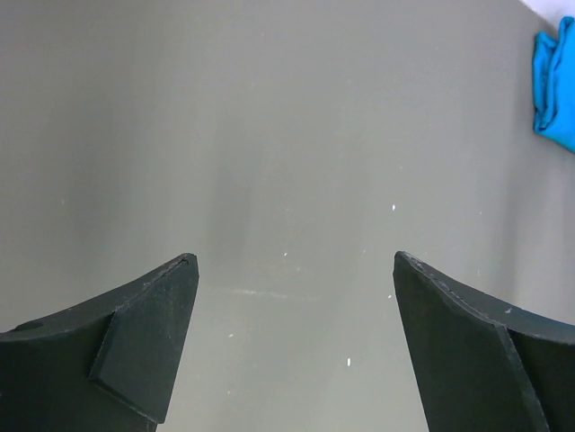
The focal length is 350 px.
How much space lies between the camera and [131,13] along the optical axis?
0.30 metres

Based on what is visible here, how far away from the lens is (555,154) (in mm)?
607

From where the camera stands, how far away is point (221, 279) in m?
0.32

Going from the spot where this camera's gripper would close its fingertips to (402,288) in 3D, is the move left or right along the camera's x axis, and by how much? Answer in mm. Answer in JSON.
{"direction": "right", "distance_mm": 42}

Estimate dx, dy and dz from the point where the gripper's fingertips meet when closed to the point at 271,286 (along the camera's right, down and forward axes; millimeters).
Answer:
(-21, 50, 197)

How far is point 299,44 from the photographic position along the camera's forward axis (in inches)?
14.77

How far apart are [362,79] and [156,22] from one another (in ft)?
0.75

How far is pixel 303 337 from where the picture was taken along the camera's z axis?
36.0cm

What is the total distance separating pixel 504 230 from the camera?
0.53m

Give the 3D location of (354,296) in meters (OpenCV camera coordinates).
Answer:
(0.070, 0.089, 0.392)

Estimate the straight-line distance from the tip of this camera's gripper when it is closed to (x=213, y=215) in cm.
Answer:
19.0

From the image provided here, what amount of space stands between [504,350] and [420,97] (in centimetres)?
44.6

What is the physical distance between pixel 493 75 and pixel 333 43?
0.30 m

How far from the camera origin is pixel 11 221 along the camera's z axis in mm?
254

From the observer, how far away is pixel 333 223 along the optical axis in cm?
38.4

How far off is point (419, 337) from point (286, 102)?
29.7 centimetres

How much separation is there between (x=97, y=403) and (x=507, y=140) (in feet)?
2.04

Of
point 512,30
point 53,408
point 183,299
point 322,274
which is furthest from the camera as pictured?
point 512,30

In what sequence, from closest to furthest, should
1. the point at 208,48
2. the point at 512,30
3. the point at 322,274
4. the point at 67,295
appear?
the point at 67,295 < the point at 208,48 < the point at 322,274 < the point at 512,30

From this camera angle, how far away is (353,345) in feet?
1.27

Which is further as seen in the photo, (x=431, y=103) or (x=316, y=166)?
(x=431, y=103)

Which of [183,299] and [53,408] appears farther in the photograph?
[183,299]

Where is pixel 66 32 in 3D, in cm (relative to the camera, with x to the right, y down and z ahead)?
(-17.9, -14.6, 27.5)

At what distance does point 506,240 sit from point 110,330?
57.9 cm

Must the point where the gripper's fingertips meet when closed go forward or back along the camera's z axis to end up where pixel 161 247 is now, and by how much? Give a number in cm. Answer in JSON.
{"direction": "forward", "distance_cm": 15.2}

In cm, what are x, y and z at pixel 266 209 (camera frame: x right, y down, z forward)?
(-2.5, -0.7, 34.8)

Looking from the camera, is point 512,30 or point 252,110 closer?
point 252,110
